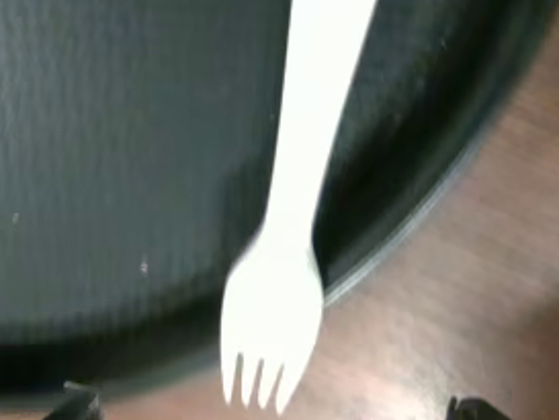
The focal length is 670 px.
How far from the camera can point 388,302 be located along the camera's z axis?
205 mm

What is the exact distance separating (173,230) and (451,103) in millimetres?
88

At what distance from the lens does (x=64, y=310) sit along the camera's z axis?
0.216 meters

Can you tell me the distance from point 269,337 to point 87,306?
6.3cm

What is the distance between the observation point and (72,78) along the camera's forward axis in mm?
183

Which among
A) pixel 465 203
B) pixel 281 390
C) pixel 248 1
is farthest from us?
pixel 281 390

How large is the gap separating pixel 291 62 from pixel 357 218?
0.047 meters

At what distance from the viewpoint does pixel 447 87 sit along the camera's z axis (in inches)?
6.68

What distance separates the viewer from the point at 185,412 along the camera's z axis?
0.769ft

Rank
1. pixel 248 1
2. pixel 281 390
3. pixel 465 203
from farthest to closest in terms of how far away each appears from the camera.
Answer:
1. pixel 281 390
2. pixel 465 203
3. pixel 248 1

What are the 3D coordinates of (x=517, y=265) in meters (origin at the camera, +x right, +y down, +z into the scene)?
(0.069, 0.016, 0.195)

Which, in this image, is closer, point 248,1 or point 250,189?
point 248,1

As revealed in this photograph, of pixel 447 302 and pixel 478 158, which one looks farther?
pixel 447 302

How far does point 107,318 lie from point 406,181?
10.6 centimetres

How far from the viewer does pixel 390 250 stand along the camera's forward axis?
0.587 ft

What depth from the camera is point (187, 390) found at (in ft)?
0.754

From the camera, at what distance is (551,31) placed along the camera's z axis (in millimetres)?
166

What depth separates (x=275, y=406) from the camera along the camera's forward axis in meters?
0.228

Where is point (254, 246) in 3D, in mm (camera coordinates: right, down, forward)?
(-7, 10, 191)

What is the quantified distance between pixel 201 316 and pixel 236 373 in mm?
30

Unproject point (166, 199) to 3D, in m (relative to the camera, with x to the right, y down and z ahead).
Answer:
(-0.033, -0.003, 0.196)

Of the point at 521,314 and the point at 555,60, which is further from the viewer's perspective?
the point at 521,314

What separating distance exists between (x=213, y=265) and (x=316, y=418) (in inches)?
2.68
